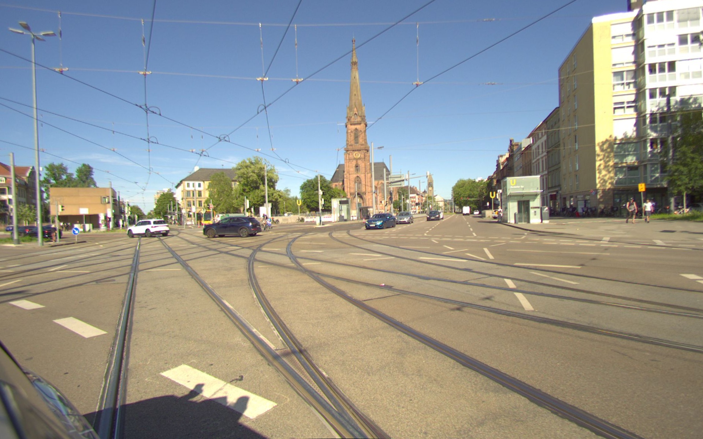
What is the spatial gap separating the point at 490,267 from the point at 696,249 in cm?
952

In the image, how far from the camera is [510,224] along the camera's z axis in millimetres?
34064

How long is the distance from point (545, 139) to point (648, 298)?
2753 inches

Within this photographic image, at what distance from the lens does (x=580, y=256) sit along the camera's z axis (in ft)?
38.5

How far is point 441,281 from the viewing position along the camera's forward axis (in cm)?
827

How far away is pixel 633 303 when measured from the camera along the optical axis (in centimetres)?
589

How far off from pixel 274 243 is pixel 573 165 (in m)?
47.3

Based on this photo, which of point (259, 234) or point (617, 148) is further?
point (617, 148)

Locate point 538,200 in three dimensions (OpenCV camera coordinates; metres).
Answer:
(17.70, -1.56, 33.60)

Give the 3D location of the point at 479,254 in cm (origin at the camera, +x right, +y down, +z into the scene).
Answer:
(481, 128, 1319)

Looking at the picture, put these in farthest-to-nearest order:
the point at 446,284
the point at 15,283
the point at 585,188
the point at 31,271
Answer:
the point at 585,188, the point at 31,271, the point at 15,283, the point at 446,284

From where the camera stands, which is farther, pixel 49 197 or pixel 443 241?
pixel 49 197

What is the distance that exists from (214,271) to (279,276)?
255cm

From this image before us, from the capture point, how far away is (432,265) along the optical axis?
10886mm

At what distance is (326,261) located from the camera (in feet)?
42.0

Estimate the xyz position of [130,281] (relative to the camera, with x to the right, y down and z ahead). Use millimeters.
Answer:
(-5785, 1645, 9786)

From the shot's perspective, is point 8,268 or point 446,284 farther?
point 8,268

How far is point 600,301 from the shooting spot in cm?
597

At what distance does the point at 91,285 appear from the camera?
375 inches

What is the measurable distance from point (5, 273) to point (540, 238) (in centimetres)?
2386

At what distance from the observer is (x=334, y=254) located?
14953 mm

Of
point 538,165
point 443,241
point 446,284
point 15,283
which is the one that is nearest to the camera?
point 446,284

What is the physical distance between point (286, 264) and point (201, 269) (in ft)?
8.89
